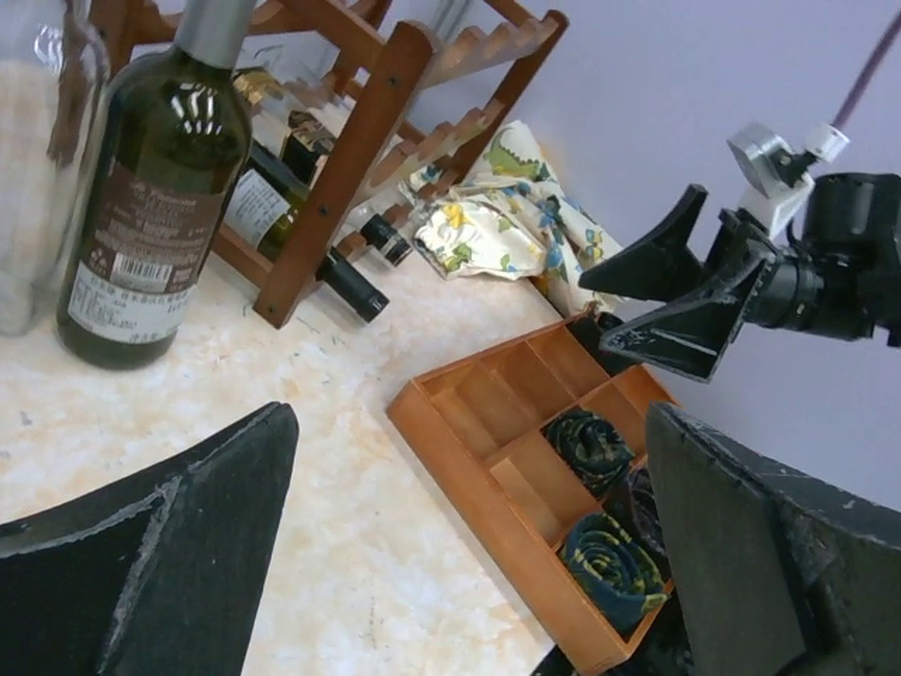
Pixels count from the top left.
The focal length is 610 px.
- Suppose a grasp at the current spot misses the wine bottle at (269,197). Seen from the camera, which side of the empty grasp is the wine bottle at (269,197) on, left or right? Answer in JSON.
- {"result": "left"}
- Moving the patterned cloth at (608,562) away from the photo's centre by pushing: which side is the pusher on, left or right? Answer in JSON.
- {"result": "left"}
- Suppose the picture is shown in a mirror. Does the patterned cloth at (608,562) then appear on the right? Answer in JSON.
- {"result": "no"}
